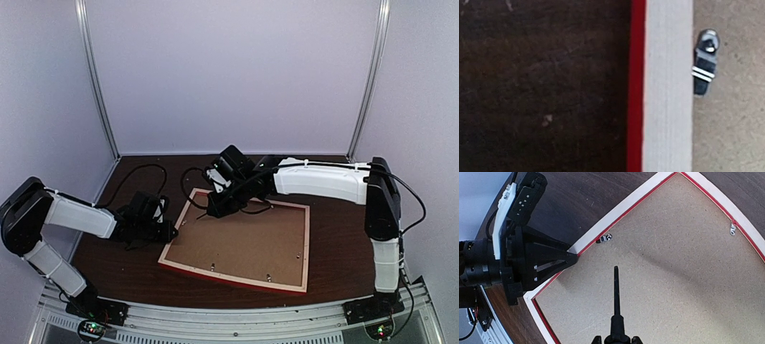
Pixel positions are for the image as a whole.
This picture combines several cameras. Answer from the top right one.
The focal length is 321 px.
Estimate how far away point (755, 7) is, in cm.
12.1
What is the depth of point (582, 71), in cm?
10.6
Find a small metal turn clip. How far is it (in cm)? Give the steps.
Location: (706, 61)
Endpoints: (701, 95), (708, 30)
Span in pixels = sqrt((708 - 701)^2 + (95 - 30)^2) = 65 px
Actual span: about 2.3 cm
Depth = focal length * actual span / span in pixels = 321 * 2.3 / 65 = 11.4 cm
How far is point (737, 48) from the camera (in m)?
0.115
